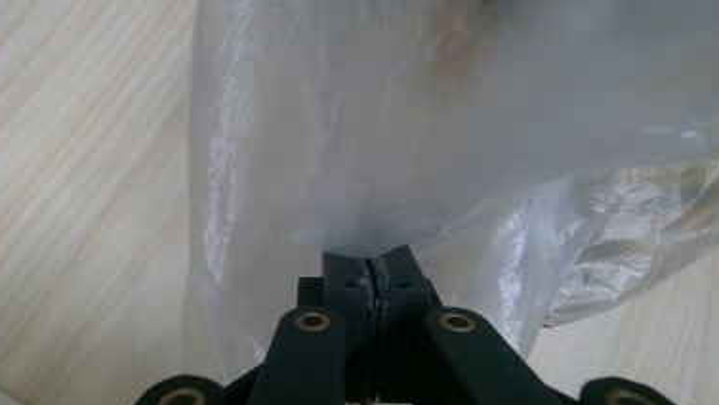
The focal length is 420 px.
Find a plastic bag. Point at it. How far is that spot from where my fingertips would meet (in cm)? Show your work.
Where the fingertips would meet: pixel (357, 256), depth ≈ 11.4 cm
Plastic bag: pixel (433, 125), depth ≈ 15.2 cm
Ahead = object depth - fingertip depth = 15.2 - 11.4 = 3.8 cm
Right of the fingertips ≈ 3.1 cm
Down from the fingertips ≈ -4.6 cm
Total distance = √(ahead² + right² + down²) = √(3.8² + 3.1² + (-4.6)²) = 6.7 cm
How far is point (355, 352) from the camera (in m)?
0.081
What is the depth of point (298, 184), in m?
0.157
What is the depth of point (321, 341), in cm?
6.9
